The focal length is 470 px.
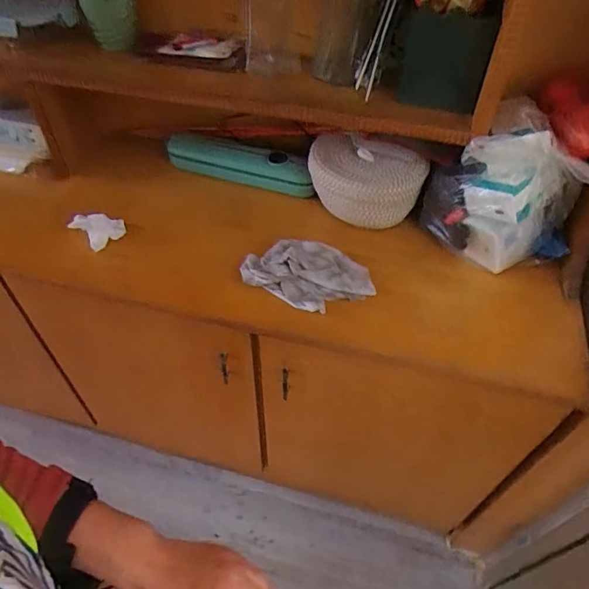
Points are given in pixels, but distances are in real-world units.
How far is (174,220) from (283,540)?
0.90 metres

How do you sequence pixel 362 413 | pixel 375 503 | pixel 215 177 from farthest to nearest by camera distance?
pixel 375 503 > pixel 215 177 > pixel 362 413

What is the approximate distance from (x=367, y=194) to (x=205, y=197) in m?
0.33

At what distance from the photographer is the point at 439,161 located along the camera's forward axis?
0.76 m

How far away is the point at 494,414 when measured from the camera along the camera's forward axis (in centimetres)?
71.9

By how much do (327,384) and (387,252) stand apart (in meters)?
0.25

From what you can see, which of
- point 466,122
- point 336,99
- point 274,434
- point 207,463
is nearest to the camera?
point 466,122

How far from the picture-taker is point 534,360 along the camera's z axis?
2.109ft

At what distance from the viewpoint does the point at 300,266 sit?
29.18 inches

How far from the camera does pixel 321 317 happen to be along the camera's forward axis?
71.8 centimetres

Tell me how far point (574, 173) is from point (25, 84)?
0.98 meters

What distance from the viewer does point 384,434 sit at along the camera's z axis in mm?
890

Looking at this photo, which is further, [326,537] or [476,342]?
[326,537]

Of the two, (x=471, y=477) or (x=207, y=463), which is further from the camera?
(x=207, y=463)

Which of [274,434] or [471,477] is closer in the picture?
[471,477]

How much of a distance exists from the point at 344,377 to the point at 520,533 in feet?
2.08

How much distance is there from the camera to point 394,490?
1.09 m

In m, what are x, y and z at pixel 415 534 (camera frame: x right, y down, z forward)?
(0.312, 0.619, 1.214)

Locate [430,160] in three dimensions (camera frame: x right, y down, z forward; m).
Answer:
(0.222, -0.218, 0.767)

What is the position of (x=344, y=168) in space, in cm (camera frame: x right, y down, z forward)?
(8.7, -21.9, 82.0)

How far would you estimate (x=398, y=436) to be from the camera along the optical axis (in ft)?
2.87

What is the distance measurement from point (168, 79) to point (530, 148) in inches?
22.48

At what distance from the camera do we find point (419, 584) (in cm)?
114.6
